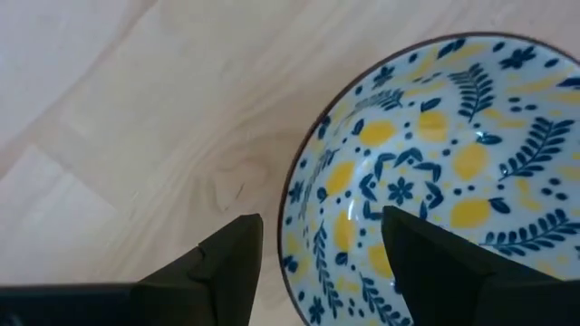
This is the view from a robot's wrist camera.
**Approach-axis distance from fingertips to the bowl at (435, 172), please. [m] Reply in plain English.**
0.040 metres forward.

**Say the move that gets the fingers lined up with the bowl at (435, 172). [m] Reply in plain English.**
About 0.061 metres to the right and 0.003 metres up.

